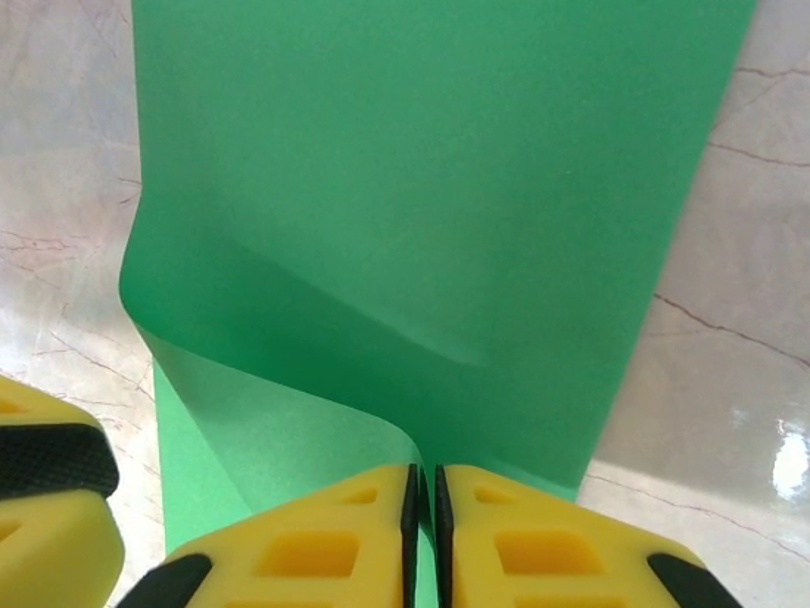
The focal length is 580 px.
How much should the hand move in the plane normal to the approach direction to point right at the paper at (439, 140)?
0.2 cm right and 5.2 cm up
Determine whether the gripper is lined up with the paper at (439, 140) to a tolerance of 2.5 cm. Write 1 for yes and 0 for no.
0
